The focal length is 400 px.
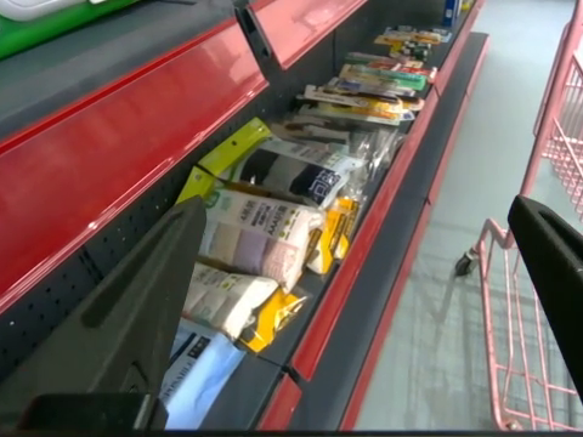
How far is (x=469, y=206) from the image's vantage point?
140.1 cm

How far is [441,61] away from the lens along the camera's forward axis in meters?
1.15

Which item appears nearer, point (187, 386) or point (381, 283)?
point (187, 386)

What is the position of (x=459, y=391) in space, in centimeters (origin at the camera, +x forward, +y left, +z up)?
(95.8, -41.9, -43.2)

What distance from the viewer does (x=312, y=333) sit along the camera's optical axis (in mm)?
547

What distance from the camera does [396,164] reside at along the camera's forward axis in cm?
79.9

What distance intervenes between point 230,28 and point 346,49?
1076 mm

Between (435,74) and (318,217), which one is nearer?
(318,217)

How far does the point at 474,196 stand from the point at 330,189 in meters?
1.04

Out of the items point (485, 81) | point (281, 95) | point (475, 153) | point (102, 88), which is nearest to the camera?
point (102, 88)

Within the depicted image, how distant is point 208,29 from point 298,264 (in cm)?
40.1

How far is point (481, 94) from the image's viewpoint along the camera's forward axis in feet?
6.32

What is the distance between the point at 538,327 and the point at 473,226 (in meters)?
0.41

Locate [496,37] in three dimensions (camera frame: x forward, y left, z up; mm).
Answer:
(2374, -1257, 1117)

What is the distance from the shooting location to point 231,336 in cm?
50.0

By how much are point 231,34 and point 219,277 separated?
40.4 cm

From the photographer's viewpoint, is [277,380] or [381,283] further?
[381,283]

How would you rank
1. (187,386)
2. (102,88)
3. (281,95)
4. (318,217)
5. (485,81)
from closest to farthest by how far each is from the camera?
(102,88) < (187,386) < (318,217) < (281,95) < (485,81)

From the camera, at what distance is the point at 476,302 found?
1.13 meters

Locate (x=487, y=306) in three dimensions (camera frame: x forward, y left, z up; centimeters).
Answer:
(99.1, -50.7, -22.8)

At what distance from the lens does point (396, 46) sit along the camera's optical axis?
124.1 centimetres

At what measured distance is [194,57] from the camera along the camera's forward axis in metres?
0.20

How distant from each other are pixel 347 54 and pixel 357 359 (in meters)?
0.87
